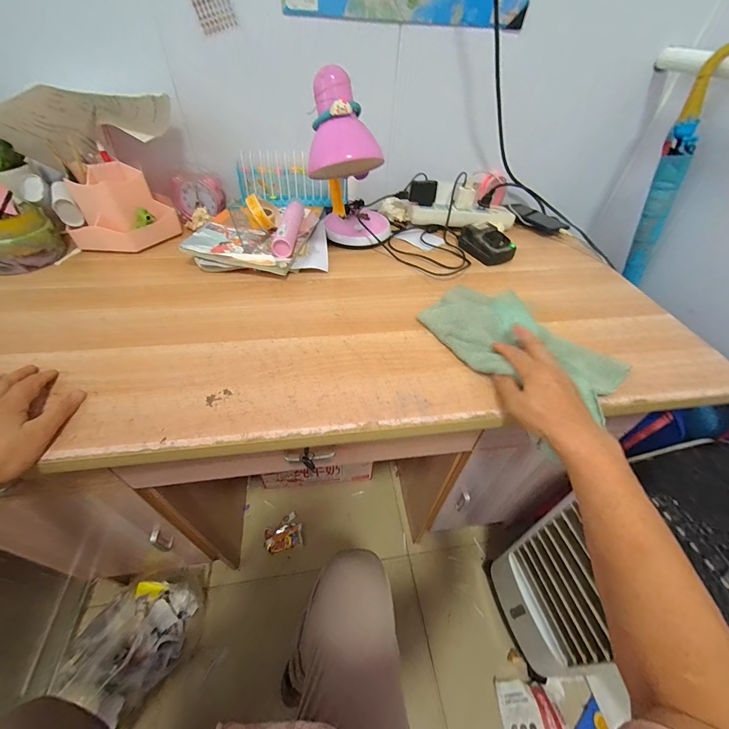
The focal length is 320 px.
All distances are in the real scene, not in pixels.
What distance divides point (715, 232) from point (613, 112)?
358mm

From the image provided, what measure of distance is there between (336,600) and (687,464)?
0.569m

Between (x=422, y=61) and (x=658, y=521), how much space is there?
2.583ft

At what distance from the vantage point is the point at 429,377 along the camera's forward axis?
42.0cm

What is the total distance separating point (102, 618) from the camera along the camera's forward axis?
70.1 cm

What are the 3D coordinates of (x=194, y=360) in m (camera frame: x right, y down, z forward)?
(-0.223, -0.006, 0.425)

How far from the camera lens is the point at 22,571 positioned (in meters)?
0.719

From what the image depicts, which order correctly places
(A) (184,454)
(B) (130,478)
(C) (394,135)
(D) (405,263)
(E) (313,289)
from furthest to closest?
(C) (394,135) → (D) (405,263) → (E) (313,289) → (B) (130,478) → (A) (184,454)

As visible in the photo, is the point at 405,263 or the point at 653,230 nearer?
the point at 405,263

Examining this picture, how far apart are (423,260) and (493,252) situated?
12.9 cm

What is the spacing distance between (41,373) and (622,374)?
70.9 centimetres

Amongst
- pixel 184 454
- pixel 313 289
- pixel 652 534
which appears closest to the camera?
pixel 652 534

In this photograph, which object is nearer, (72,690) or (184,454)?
(184,454)

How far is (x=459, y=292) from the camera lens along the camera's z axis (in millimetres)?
540

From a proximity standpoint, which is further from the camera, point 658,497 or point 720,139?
point 720,139

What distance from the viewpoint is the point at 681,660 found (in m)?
0.224

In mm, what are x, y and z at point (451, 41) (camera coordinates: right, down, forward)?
(158, -585, 587)

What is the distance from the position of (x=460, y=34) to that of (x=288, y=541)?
1.202m

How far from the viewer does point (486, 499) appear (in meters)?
0.692

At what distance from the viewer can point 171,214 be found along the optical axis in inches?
24.96

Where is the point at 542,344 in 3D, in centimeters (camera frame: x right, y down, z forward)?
(21.6, -2.4, 39.2)

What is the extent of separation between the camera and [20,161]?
23.05 inches

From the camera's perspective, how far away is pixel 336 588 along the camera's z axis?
465 millimetres
